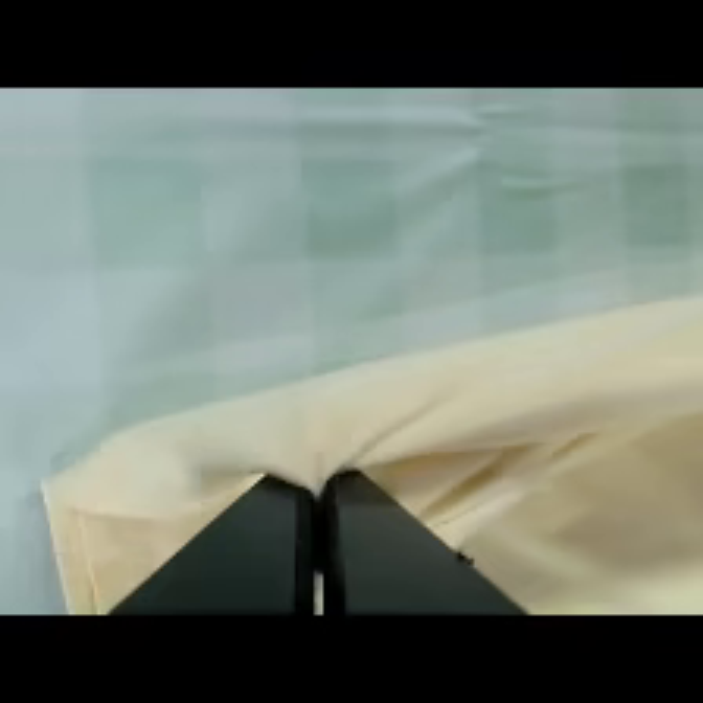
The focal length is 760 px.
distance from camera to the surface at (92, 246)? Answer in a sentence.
The depth is 10.2 inches.
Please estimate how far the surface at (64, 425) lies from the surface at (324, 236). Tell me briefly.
Somewhere around 4.6 inches.
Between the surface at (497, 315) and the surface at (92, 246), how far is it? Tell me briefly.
6.4 inches
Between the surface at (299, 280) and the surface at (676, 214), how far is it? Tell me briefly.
Roughly 7.4 inches in a straight line.
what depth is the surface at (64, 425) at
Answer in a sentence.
I'd say 10.0 inches.
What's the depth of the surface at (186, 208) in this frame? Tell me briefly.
Looks like 10.6 inches.
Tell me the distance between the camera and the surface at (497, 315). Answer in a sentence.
It's roughly 12.4 inches from the lens.
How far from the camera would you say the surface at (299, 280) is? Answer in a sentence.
It's about 11.2 inches away.
